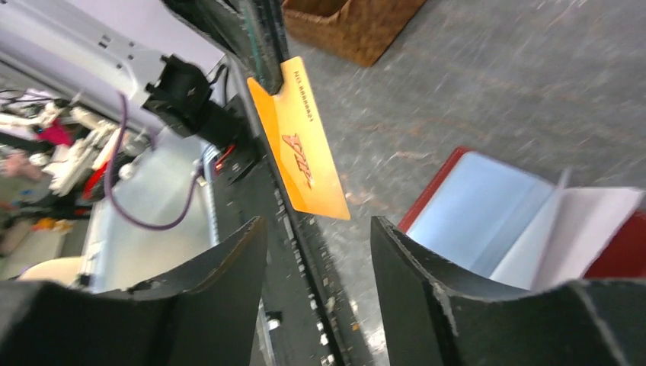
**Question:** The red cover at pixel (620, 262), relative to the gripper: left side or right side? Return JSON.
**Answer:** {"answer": "right"}

